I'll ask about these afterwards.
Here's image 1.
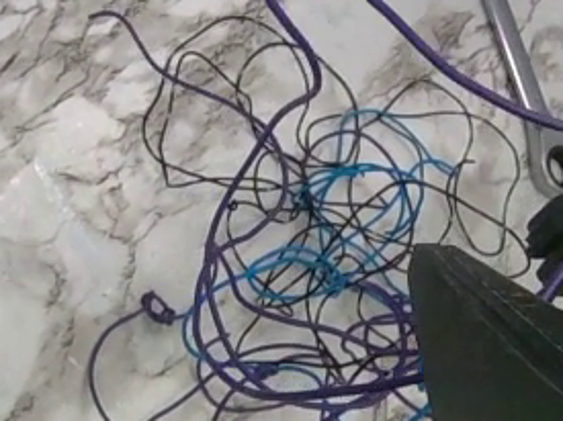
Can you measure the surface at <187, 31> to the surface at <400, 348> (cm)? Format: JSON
{"estimate_cm": 19.4}
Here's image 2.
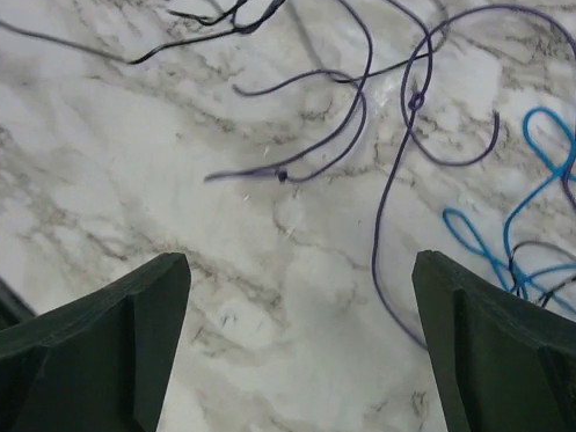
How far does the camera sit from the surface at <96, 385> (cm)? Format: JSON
{"estimate_cm": 9.2}
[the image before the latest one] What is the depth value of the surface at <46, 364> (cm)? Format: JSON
{"estimate_cm": 33.2}
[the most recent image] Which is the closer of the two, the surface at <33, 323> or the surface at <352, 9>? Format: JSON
{"estimate": "surface at <33, 323>"}
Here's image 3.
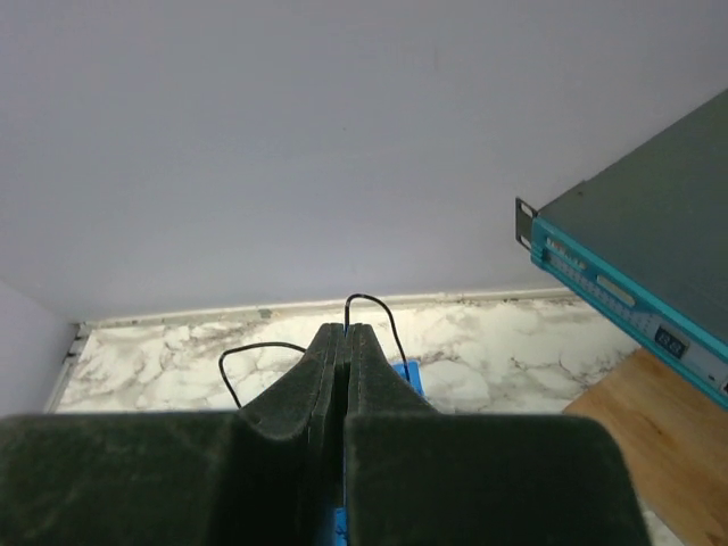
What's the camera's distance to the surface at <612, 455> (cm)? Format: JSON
{"estimate_cm": 3.2}
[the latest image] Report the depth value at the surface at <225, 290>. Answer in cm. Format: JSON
{"estimate_cm": 64.9}
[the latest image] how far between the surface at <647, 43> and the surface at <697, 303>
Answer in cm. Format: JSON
{"estimate_cm": 23.4}
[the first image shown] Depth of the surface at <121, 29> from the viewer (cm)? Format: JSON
{"estimate_cm": 38.4}
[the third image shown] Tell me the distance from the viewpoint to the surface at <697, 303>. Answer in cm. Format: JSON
{"estimate_cm": 21.6}
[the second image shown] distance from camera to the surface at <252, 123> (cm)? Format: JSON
{"estimate_cm": 24.0}
